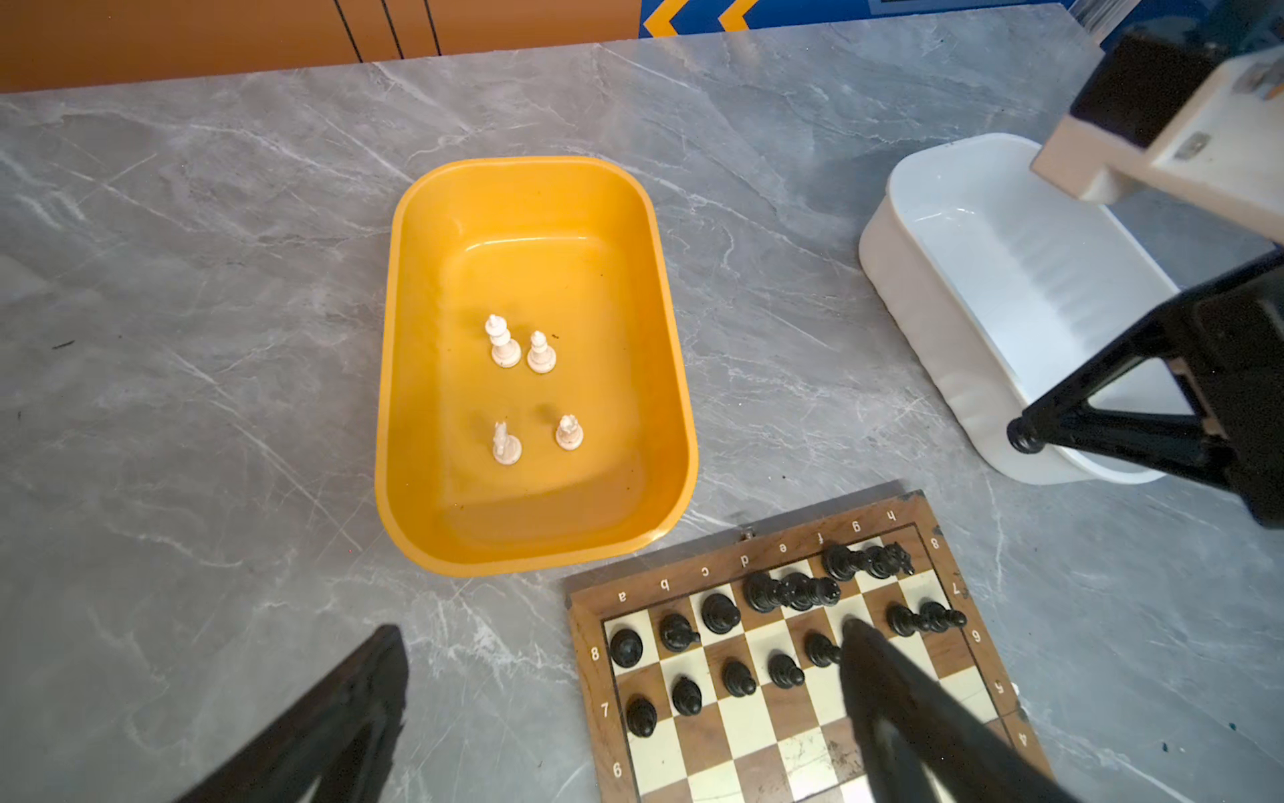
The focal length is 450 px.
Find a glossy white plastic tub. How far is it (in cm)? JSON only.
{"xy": [1010, 274], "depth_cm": 38.6}
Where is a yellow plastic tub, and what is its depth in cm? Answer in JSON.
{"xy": [528, 241], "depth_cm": 35.1}
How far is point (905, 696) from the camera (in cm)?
7.4
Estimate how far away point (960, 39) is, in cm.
50.6
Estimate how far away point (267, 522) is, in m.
0.272
